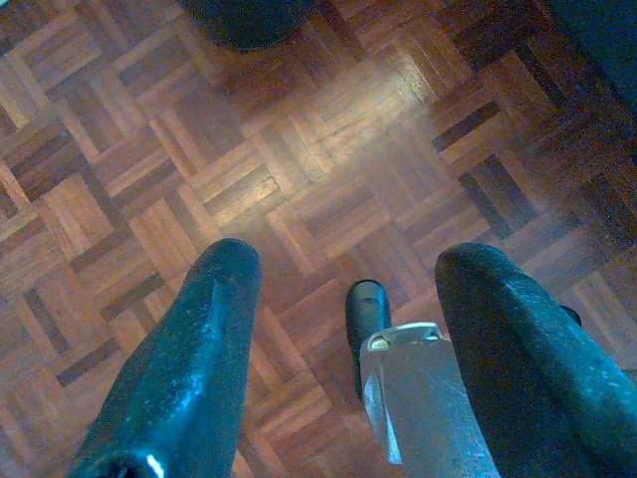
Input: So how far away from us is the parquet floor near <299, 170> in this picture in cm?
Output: 67.3cm.
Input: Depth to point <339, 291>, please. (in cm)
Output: 65.8cm.
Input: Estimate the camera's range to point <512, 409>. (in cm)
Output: 6.8cm.
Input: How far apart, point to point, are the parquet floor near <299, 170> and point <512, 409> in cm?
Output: 62.7cm.
